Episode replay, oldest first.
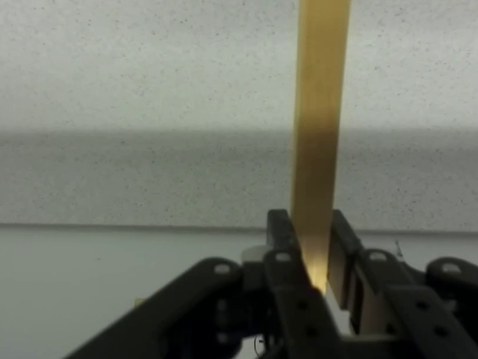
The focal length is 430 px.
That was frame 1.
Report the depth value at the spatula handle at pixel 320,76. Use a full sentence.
The camera's distance to the spatula handle at pixel 320,76 comes out to 132 millimeters.
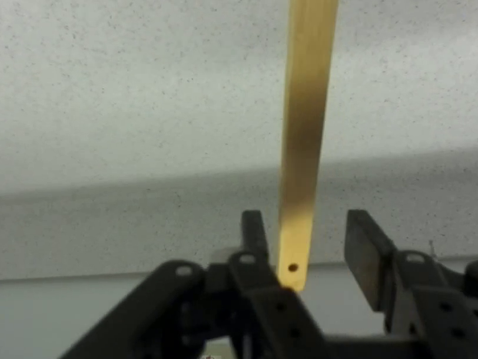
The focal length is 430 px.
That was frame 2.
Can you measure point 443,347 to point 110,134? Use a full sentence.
Taking depth into account, point 443,347 and point 110,134 are 386 millimeters apart.
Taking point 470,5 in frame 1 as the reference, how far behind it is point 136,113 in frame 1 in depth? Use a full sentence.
With point 470,5 in frame 1 set to zero depth, point 136,113 in frame 1 sits at 143 millimeters.
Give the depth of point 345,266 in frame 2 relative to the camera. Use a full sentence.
The estimated depth of point 345,266 in frame 2 from the camera is 467 millimeters.
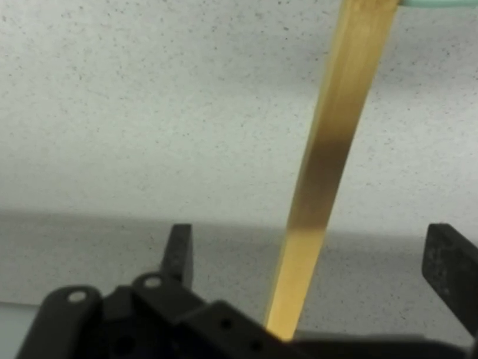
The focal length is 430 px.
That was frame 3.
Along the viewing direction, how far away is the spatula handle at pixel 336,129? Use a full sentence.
In this image, the depth of the spatula handle at pixel 336,129 is roughly 144 millimeters.
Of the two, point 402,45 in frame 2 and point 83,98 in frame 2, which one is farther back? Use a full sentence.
Comparing point 402,45 in frame 2 with point 83,98 in frame 2, the object at greater depth is point 83,98 in frame 2.
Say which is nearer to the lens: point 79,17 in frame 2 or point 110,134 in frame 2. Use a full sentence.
Between point 79,17 in frame 2 and point 110,134 in frame 2, the one more in the foreground is point 79,17 in frame 2.
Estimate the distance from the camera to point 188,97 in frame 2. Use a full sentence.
Along the camera's viewing axis, point 188,97 in frame 2 is 375 millimeters out.
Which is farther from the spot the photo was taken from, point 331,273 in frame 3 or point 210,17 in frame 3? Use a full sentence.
When point 331,273 in frame 3 and point 210,17 in frame 3 are compared by camera distance, the farther is point 331,273 in frame 3.
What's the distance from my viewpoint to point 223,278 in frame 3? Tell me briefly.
The depth of point 223,278 in frame 3 is 496 millimeters.
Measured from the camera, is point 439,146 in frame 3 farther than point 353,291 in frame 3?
No.
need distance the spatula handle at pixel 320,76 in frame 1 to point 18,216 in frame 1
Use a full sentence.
As the crow flies, the spatula handle at pixel 320,76 in frame 1 to point 18,216 in frame 1 is 478 millimeters.
